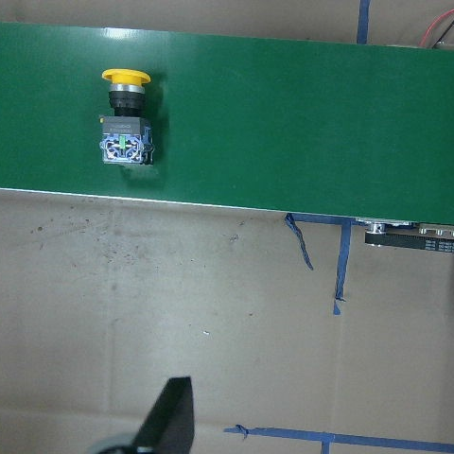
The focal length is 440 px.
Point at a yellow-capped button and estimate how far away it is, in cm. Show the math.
Position in the image: (117, 76)
Endpoints: (102, 74), (150, 79)
Size in pixels = √((150 − 102)² + (79 − 74)²) = 48 px
Physical size ≈ 4.0 cm
Depth = focal length × physical size ÷ size in pixels = 440 × 4.0 ÷ 48 = 36.7 cm
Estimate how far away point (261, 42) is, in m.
0.38
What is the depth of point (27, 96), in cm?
39.5
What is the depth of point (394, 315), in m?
0.46
